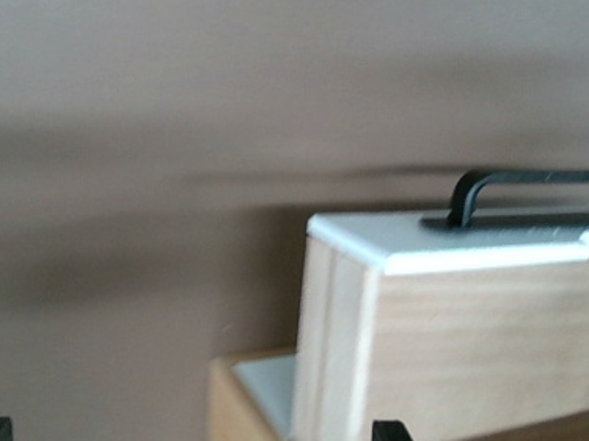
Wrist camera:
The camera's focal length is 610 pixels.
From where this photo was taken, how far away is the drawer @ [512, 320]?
approx. 18.1 inches
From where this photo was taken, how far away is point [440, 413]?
approx. 18.0 inches
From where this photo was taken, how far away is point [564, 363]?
approx. 19.6 inches
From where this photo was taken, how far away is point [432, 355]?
approx. 17.1 inches
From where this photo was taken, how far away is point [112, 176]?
approx. 15.9 inches
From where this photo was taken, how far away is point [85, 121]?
approx. 15.1 inches
